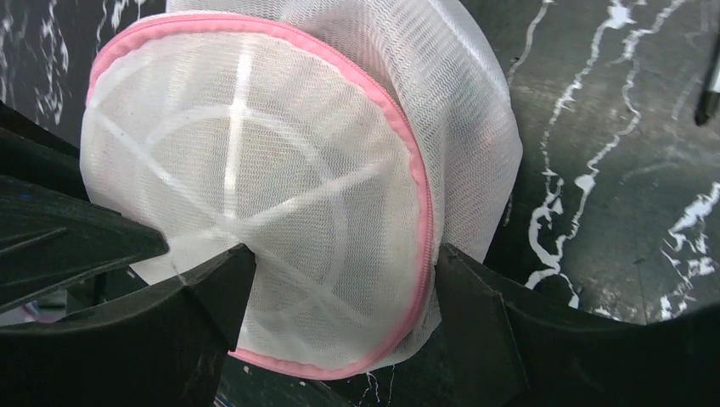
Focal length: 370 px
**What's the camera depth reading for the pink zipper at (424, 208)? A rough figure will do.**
About 13 cm

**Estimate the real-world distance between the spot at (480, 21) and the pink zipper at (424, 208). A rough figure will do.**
About 10 cm

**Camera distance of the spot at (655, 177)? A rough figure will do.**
About 15 cm

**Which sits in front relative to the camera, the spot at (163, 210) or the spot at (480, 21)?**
The spot at (163, 210)

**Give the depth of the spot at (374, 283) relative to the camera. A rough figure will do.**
About 14 cm

